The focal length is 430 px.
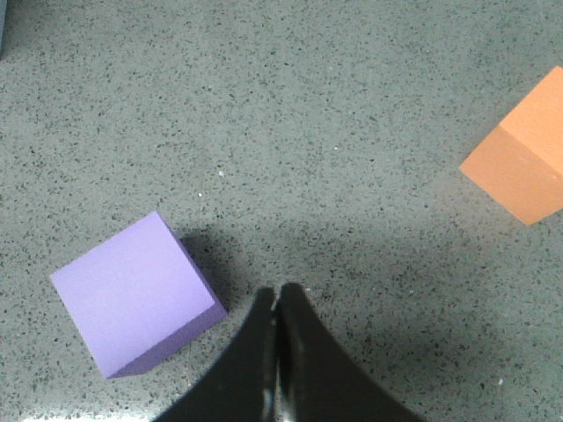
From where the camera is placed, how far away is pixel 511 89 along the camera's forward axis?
32.9 cm

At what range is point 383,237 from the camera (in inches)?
11.39

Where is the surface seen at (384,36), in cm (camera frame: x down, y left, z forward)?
(-13.0, -8.4, 34.4)

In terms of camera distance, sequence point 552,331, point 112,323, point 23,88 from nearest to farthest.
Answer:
point 112,323
point 552,331
point 23,88

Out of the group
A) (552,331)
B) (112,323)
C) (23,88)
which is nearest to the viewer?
(112,323)

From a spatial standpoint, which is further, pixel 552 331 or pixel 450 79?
pixel 450 79

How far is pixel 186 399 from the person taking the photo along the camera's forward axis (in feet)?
0.221

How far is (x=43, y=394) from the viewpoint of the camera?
25.5cm

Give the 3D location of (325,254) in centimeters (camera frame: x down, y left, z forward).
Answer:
(3.5, -3.0, 28.5)

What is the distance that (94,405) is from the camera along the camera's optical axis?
25.4cm

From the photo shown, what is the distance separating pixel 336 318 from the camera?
0.271 meters

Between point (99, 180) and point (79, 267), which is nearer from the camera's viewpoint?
point (79, 267)

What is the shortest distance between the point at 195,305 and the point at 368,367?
117mm

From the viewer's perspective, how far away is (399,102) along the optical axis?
32.4cm

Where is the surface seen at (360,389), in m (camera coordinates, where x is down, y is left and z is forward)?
(0.030, -0.013, 0.070)

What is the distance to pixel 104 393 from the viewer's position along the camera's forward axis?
0.840 ft

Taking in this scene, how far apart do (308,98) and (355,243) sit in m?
0.115

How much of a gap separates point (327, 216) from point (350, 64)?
0.409 ft

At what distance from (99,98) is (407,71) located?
0.232 metres

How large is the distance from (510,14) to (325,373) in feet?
1.235

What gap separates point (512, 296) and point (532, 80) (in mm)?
168

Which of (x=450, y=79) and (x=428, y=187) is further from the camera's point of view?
(x=450, y=79)

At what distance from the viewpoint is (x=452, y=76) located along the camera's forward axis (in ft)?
1.090
